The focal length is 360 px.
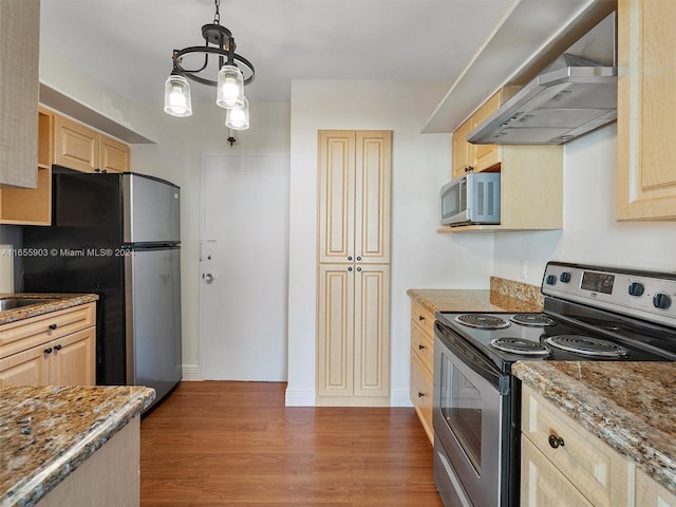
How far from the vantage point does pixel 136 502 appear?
0.80 meters

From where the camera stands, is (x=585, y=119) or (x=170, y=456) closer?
(x=585, y=119)

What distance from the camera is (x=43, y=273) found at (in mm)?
2439

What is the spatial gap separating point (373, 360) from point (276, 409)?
81cm

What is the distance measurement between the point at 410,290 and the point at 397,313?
22 centimetres

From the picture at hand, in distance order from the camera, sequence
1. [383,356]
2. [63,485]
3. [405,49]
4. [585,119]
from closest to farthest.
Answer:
[63,485] → [585,119] → [405,49] → [383,356]

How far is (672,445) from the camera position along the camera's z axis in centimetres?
61

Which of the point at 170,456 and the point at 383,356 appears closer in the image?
the point at 170,456

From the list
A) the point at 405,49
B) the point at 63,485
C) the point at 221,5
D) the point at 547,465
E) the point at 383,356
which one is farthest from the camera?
the point at 383,356

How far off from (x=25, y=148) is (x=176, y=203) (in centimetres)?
234

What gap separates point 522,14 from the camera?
132 cm

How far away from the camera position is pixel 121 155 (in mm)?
3062

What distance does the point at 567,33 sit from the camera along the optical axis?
1.40m

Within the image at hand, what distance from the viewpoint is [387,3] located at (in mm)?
1881

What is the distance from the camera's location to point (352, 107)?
2.75 m

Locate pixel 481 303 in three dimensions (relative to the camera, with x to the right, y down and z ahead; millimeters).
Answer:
(871, 305, 2189)

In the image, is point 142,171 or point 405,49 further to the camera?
point 142,171

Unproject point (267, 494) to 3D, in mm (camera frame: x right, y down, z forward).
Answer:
(-349, 1201, 1790)

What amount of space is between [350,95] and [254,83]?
2.53 ft

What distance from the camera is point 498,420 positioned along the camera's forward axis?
1.11 meters

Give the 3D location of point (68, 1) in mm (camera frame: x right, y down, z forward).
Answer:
(-1404, -1311, 1872)

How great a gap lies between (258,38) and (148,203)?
134cm

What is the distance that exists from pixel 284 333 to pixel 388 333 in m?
1.00
